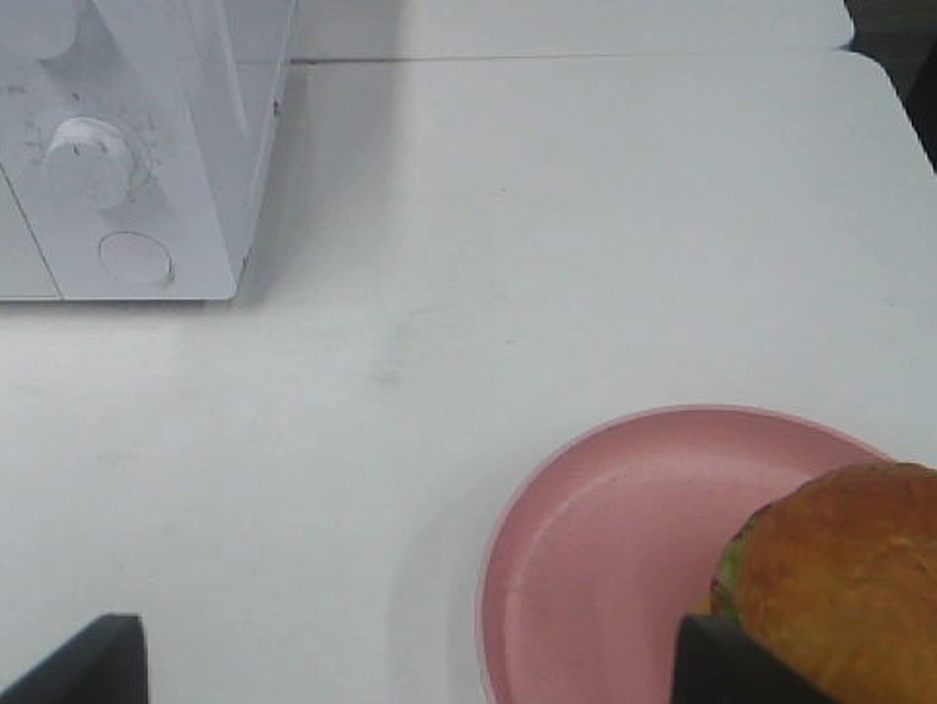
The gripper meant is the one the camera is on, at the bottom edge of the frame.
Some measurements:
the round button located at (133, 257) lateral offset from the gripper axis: 13.1 cm to the left
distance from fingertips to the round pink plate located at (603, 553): 31.2 cm
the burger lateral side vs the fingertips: Right
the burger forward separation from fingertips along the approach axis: 16.3 cm
